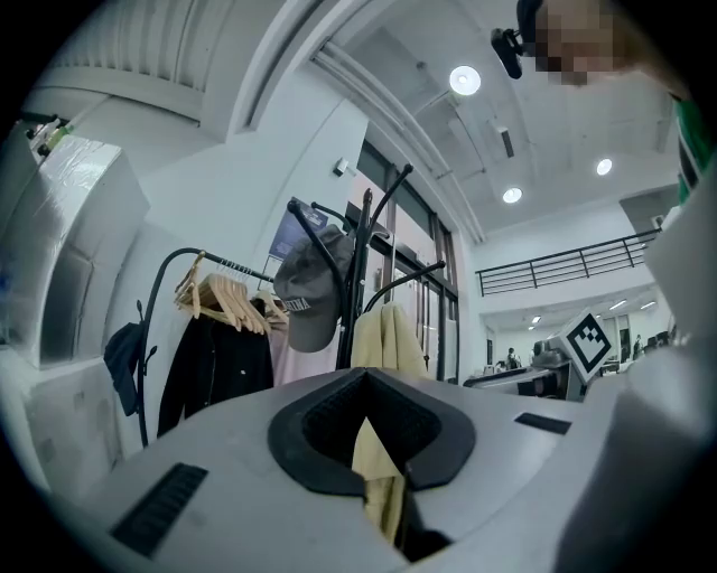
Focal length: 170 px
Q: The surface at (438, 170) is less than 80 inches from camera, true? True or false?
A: False.
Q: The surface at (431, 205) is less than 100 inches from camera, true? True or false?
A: False.
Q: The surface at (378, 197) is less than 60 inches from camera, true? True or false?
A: False.
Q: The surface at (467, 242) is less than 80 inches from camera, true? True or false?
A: False.
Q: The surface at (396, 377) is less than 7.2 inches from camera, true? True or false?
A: True.
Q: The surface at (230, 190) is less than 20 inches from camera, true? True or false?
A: False.
